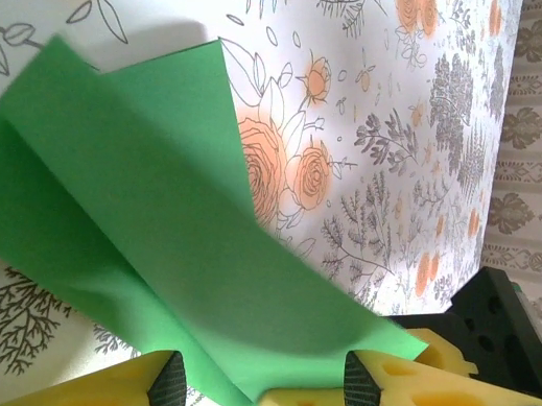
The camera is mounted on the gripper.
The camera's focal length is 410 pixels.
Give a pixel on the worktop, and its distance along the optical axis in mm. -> (369, 94), 210 mm
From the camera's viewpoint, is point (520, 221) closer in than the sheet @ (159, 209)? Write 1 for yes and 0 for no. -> 0
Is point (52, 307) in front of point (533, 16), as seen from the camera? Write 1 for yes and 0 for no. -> 1
